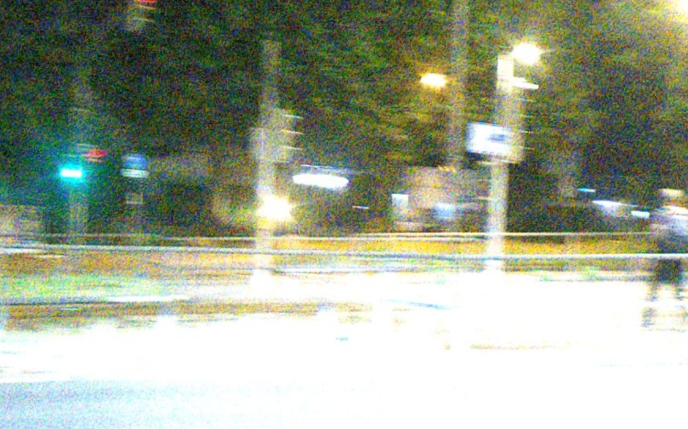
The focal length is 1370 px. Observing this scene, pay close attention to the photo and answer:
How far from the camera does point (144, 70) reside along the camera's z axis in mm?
43792

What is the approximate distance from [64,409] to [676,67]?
109 ft

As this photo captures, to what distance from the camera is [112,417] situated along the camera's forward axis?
32.0 feet

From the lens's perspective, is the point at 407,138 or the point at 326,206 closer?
the point at 407,138

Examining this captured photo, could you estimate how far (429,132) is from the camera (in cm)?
4457

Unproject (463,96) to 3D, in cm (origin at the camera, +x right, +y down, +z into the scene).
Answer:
(370, -348, 4232)

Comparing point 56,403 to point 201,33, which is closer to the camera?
point 56,403

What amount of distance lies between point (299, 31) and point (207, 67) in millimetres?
3215

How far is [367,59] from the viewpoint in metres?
42.4

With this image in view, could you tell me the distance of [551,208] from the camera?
61142mm

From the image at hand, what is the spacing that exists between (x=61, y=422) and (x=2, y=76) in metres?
34.3

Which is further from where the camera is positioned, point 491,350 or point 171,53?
point 171,53

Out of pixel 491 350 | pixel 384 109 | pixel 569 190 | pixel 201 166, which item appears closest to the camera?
pixel 491 350

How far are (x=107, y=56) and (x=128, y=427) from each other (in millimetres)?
36462

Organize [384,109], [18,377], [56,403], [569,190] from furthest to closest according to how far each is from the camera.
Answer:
1. [569,190]
2. [384,109]
3. [18,377]
4. [56,403]

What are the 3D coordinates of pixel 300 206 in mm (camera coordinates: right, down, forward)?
(-1664, -288, 52819)

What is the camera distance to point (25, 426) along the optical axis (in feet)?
30.6

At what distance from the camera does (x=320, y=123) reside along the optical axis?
44928mm

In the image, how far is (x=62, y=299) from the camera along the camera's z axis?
68.9 feet

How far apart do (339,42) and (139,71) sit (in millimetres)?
6521

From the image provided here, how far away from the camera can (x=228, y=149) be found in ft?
163

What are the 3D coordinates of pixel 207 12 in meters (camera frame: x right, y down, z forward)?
(-4.22, -5.94, 42.49)

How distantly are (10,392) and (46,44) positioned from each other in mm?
30504
